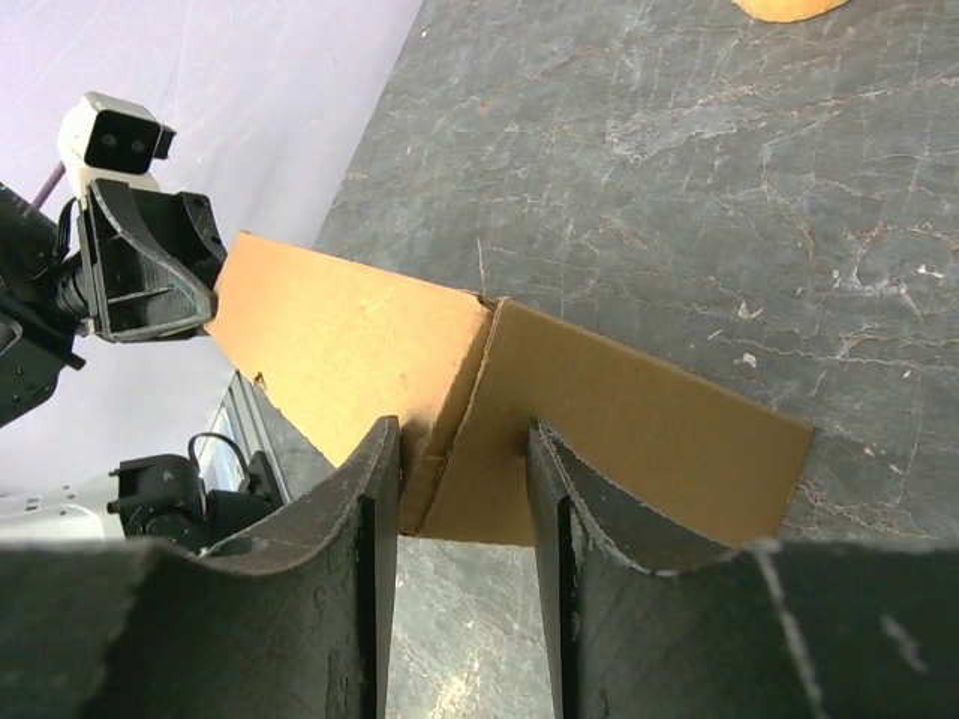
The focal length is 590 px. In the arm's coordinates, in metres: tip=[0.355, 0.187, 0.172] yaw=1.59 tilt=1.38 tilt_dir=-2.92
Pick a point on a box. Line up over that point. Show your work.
Box: at (348, 343)
Spot straight below the gripper: (468, 432)
Offset right in the image: about -0.044 m
Offset up in the image: about 0.037 m
Image right, in the arm's axes = (cos(yaw), sin(yaw)) = (cos(1.59), sin(1.59)) = (-0.019, 1.000)
Image up, in the arm's axes = (-sin(yaw), cos(yaw)) = (-1.000, -0.019)
Move = offset right * image right + offset up * image up = -0.044 * (-0.019, 1.000) + 0.037 * (-1.000, -0.019) = (-0.036, -0.045) m
Goal = tip + move = (0.355, 0.187) + (-0.036, -0.045) = (0.319, 0.142) m
Length of the move = sqrt((-0.036)^2 + (-0.045)^2) = 0.058 m
Lined up to begin with (within 0.02 m)? 0.058 >= 0.02, so no
